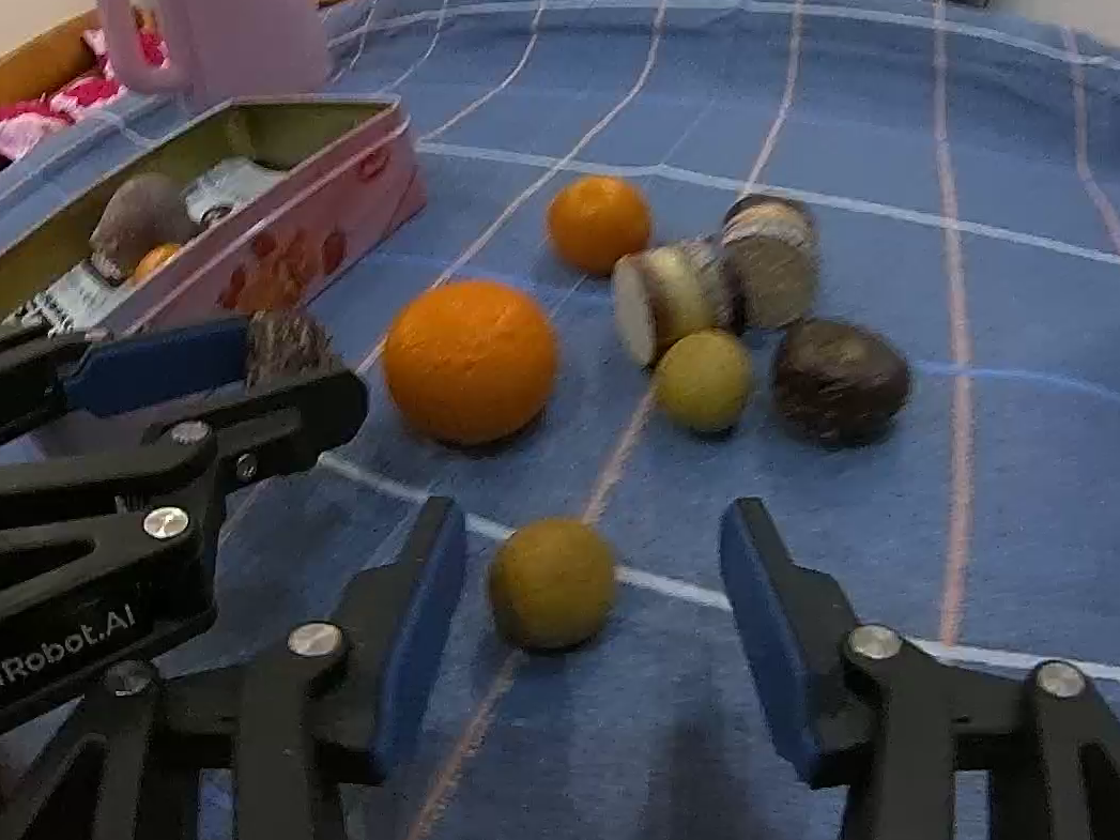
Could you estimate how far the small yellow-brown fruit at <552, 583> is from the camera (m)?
Looks like 0.120 metres.
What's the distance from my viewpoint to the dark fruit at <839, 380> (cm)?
Its depth is about 15.2 centimetres.
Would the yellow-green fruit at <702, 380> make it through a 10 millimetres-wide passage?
No
